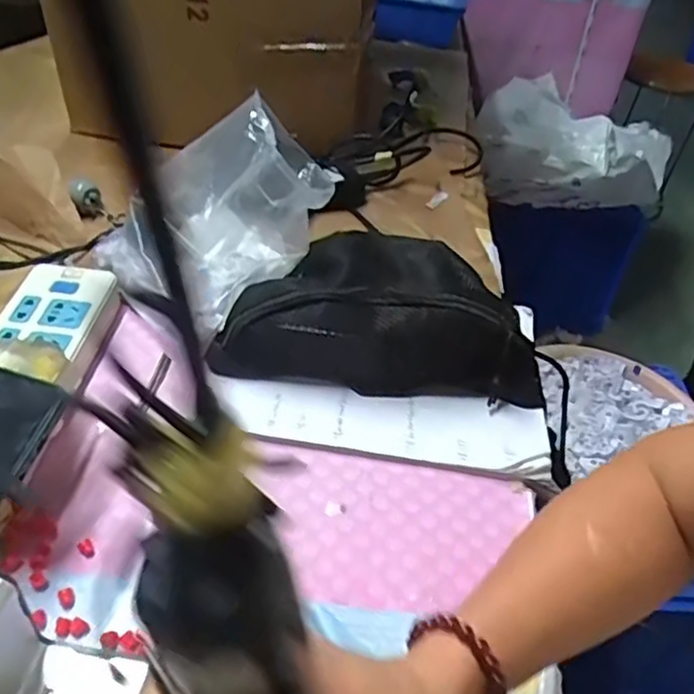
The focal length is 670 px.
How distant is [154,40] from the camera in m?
0.88

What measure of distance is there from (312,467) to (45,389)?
199mm

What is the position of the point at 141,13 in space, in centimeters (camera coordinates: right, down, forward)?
(-26.4, -42.7, 86.4)

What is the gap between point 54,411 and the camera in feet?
1.41

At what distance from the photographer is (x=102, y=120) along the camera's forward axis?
971 mm

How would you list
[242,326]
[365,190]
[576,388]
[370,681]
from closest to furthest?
[370,681] < [242,326] < [365,190] < [576,388]

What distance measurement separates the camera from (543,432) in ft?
1.83

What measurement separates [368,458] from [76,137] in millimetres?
731

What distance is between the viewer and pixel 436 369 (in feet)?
1.86

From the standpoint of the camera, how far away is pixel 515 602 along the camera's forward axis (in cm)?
31.3

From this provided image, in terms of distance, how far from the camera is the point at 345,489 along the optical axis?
0.51 metres

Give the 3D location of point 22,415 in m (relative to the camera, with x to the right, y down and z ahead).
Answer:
(-0.206, 0.043, 0.429)

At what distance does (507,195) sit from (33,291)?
1.43 metres

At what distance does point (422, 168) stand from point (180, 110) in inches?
13.30

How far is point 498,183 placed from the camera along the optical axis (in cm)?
178.6

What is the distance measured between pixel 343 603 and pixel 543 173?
1385 mm

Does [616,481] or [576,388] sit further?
[576,388]

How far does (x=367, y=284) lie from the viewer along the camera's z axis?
1.868ft

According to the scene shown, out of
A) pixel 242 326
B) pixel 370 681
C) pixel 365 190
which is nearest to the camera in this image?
pixel 370 681

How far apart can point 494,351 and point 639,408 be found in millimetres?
550

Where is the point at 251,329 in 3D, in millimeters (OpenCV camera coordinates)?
(-80, -14, 562)

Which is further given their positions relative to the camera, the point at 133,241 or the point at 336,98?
the point at 336,98
